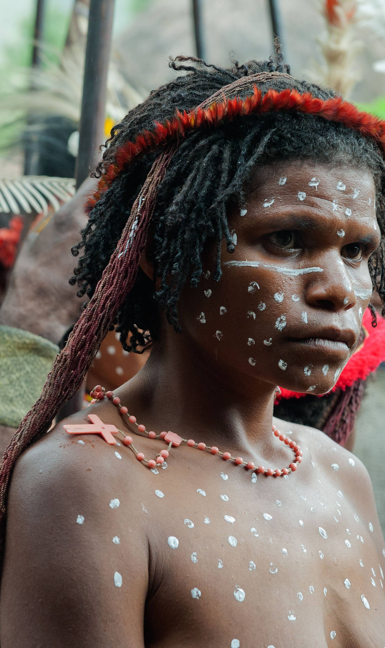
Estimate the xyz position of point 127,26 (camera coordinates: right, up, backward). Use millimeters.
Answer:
(-905, 4159, -8781)

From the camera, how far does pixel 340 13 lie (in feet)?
12.1

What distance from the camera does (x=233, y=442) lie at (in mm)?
1283

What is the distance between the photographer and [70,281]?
1.31 meters

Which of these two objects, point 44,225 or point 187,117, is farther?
point 44,225

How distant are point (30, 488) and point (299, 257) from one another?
1.97 ft

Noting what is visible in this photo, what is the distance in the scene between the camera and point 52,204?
2.88 meters

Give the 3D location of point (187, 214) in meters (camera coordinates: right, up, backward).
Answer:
(-0.01, 0.20, -1.14)

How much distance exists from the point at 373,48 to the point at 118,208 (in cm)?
812

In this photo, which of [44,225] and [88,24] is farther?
[44,225]

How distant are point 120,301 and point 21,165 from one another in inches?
129

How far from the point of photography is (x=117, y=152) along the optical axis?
49.6 inches

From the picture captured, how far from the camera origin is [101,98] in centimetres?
214

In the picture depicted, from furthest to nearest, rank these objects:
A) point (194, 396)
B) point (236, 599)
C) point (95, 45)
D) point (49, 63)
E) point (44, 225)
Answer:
point (49, 63)
point (44, 225)
point (95, 45)
point (194, 396)
point (236, 599)

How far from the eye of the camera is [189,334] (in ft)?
4.00

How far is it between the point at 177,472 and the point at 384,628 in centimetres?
55

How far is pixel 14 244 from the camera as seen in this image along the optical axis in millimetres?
3461

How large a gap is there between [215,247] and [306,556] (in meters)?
0.61

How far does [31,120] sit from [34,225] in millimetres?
1006

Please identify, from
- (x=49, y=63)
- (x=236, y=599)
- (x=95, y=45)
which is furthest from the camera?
(x=49, y=63)

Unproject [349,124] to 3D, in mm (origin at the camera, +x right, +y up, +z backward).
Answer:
(300, 380, -1201)

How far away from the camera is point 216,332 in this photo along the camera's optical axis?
116 centimetres

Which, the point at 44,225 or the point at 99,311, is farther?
the point at 44,225
